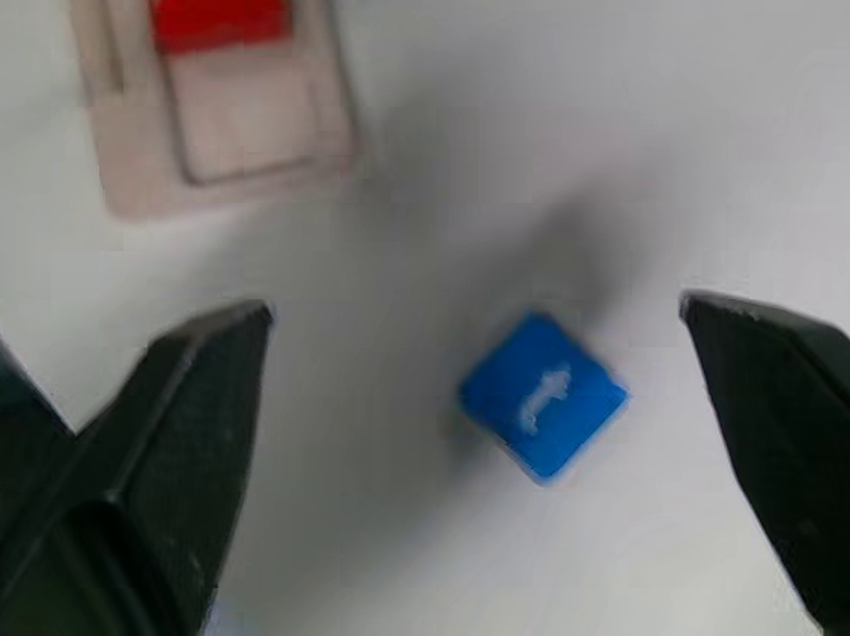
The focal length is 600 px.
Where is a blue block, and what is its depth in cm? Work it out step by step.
Location: (537, 391)
Edge pixels: (493, 351), (586, 441)
Size in pixels = √((586 − 493)² + (441 − 351)²) = 129 px
Physical size ≈ 3.2 cm
Distance = focal length × physical size / size in pixels = 600 × 3.2 / 129 = 14.9 cm
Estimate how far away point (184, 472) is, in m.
0.07
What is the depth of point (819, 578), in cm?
7.0
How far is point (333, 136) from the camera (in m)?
0.17
